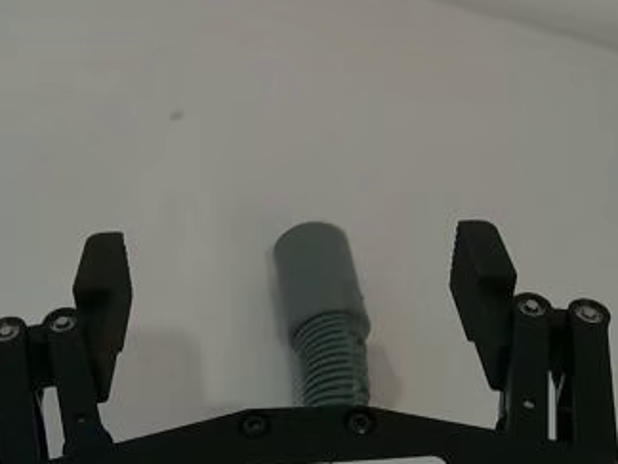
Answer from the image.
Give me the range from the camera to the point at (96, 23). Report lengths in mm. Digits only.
363
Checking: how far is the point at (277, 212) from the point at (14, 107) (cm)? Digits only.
12.7
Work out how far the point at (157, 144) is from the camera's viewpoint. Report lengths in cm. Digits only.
31.5
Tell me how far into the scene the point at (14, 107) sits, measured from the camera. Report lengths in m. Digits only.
0.319
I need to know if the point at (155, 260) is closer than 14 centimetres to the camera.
no
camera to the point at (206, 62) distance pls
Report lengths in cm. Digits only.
35.3
